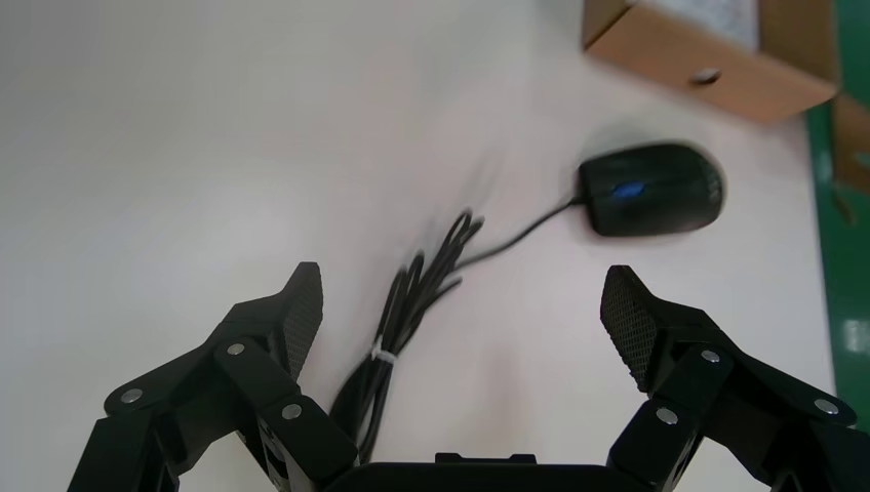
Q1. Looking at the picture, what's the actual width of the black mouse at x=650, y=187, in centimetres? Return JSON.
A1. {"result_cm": 5.4}

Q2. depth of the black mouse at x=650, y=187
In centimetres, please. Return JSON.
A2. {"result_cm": 26.3}

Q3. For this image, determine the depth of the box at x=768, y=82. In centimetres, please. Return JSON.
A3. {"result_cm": 30.1}

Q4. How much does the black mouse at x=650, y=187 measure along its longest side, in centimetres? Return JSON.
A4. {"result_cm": 8.6}

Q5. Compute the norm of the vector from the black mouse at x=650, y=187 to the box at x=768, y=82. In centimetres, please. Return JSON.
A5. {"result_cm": 13.1}

